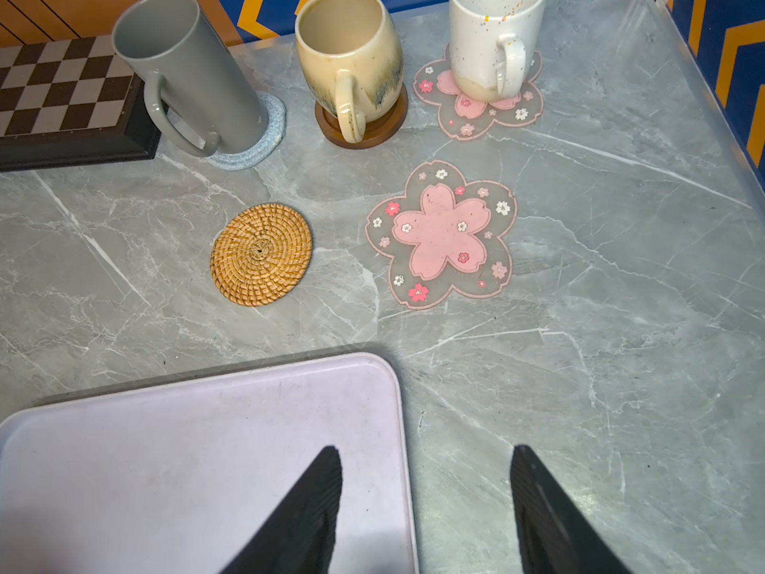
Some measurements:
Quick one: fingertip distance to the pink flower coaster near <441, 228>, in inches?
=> 10.0 in
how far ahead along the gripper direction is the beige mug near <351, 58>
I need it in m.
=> 0.272 m
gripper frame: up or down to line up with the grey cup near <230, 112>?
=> up
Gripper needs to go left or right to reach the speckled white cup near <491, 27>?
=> right
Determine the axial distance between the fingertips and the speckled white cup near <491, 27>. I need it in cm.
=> 28.3 cm
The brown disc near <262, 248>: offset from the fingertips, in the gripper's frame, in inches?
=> 6.8 in left / 1.3 in down / 9.9 in forward
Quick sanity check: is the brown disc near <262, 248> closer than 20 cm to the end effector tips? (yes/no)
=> no
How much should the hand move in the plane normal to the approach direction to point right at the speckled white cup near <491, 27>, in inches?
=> 2.2 in right / 5.8 in up
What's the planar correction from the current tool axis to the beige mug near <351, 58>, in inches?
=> 2.7 in left / 4.9 in up
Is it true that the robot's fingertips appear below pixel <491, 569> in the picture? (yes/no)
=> no
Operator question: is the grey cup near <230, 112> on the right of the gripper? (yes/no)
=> no
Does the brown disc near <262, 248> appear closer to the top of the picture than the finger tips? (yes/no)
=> yes
